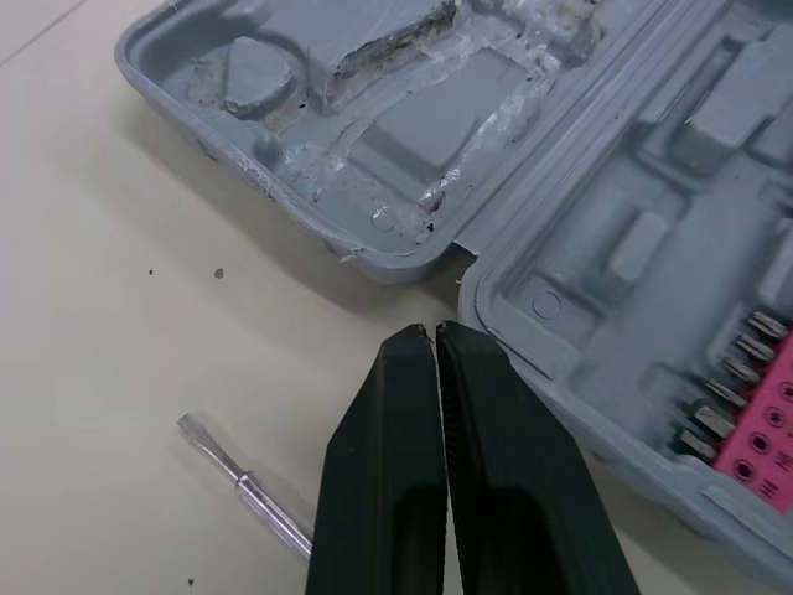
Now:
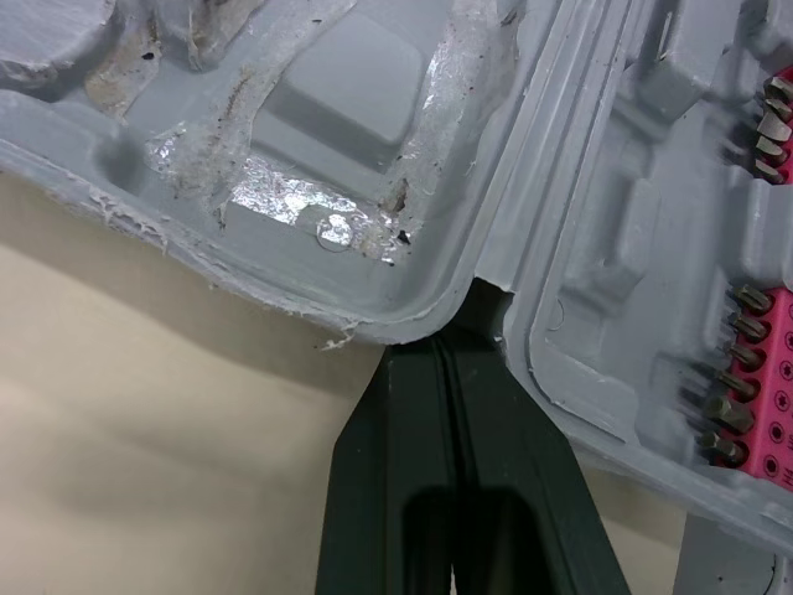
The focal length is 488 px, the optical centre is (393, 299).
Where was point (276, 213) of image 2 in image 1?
moved
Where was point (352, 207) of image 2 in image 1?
moved
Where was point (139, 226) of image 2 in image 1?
moved
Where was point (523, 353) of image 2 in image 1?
moved
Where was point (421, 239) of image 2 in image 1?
moved
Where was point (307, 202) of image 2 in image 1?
moved
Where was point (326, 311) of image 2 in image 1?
moved
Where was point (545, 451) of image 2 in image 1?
on the gripper
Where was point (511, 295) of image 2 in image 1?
moved
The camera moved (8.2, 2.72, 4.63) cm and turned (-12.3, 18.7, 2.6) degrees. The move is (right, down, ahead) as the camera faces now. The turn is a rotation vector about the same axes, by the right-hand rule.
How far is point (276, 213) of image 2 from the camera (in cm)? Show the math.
Same point in image 1: it moved, so can't triangulate
Estimated depth ≈ 9.5 cm
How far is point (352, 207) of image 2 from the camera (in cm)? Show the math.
Same point in image 1: it moved, so can't triangulate
Estimated depth ≈ 10.1 cm
